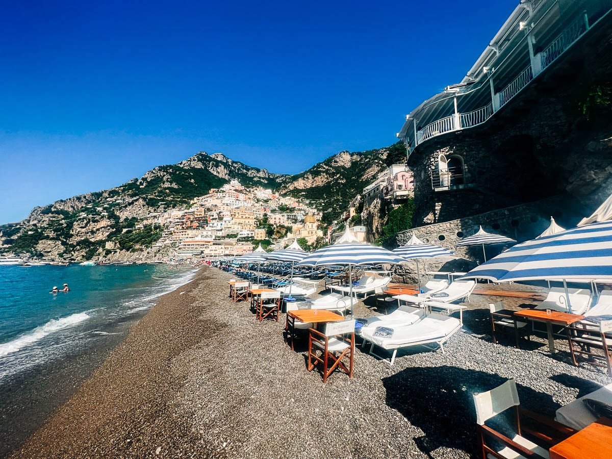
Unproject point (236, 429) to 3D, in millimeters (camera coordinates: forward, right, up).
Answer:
(3064, -905, -2596)

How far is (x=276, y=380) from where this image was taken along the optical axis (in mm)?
4059

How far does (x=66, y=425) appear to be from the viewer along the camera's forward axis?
389 cm

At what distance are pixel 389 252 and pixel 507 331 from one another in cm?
311

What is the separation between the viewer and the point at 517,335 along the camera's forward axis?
15.3 feet

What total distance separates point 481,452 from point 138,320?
12506 mm

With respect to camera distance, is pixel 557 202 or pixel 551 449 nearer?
pixel 551 449

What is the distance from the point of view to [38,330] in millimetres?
10328

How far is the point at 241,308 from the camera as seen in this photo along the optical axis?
31.7 feet

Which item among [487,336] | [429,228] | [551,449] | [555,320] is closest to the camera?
[551,449]

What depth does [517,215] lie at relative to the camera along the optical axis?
11461mm

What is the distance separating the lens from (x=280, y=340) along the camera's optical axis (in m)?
5.82

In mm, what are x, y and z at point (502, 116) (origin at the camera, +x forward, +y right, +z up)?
(12531, 10425, 6033)

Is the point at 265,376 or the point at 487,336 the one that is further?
the point at 487,336

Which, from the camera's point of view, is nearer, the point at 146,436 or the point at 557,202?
the point at 146,436

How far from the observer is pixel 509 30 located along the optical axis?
1240cm

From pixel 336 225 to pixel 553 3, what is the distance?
53586 millimetres

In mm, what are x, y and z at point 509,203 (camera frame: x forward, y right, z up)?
(14023, 12091, 1563)

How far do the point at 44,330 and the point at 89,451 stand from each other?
36.6 ft

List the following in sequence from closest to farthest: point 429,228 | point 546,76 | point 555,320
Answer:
point 555,320 → point 546,76 → point 429,228

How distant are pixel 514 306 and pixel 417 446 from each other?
6.43 m

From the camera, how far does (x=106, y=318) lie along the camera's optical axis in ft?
37.6

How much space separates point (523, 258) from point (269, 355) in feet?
15.3
